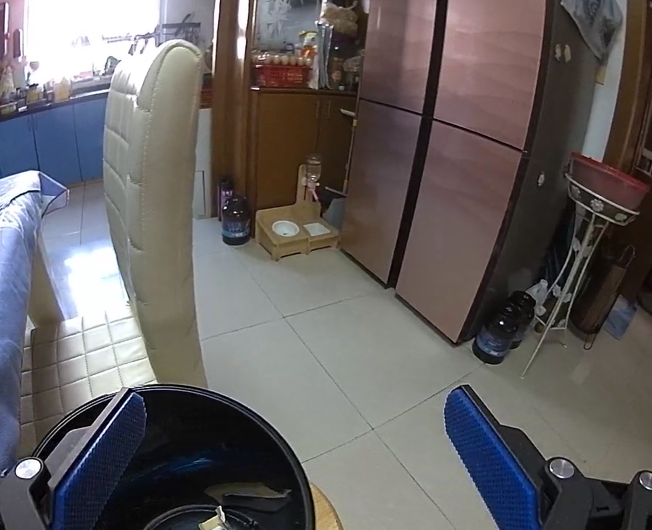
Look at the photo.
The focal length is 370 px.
How far is the surface at <404, 387> located from the surface at <563, 105>?
1.15 m
Distance of the surface at <404, 387> from camera < 0.6 m? (yes/no)
No
For my depth test, please say which of the surface at <406, 371> and the surface at <298, 315> is the farther object.
The surface at <298, 315>
What's farther from the viewpoint: the surface at <239, 328> or the surface at <59, 38>?
The surface at <59, 38>
depth of the surface at <563, 105>
1.00 m
Quick one: depth of the surface at <227, 349>?
1.24 m
